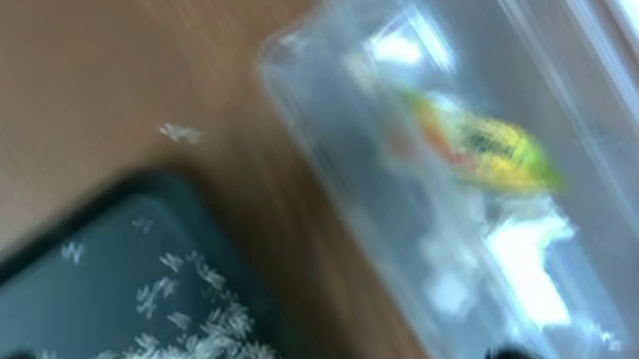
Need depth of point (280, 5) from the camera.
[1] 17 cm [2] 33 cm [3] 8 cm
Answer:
[2] 33 cm
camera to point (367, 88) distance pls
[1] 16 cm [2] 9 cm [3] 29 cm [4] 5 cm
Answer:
[3] 29 cm
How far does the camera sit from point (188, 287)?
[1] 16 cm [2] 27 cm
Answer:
[2] 27 cm
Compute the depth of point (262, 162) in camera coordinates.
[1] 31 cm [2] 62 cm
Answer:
[1] 31 cm
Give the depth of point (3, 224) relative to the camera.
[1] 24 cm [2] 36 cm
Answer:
[1] 24 cm
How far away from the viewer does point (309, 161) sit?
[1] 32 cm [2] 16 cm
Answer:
[1] 32 cm
